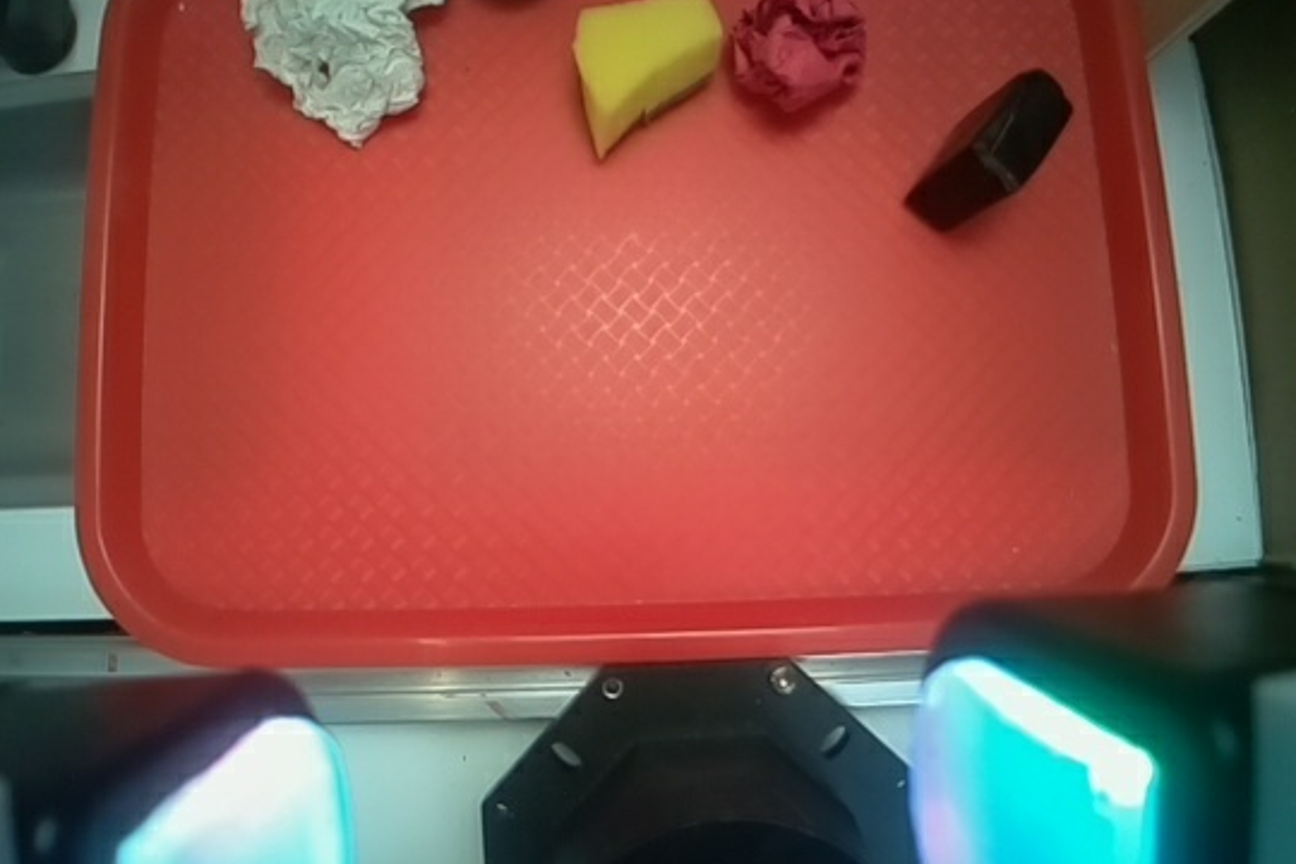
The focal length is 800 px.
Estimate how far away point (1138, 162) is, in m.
0.292
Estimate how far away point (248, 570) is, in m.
0.286
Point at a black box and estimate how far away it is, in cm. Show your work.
Position in the image: (992, 150)
Endpoints: (924, 223), (1059, 87)
Size in the image = √((1059 - 924)² + (223 - 87)²) = 192 px
Physical size ≈ 6.5 cm
Distance = focal length · physical size / size in the image = 800 · 6.5 / 192 = 27.1 cm
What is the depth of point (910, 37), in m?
0.312
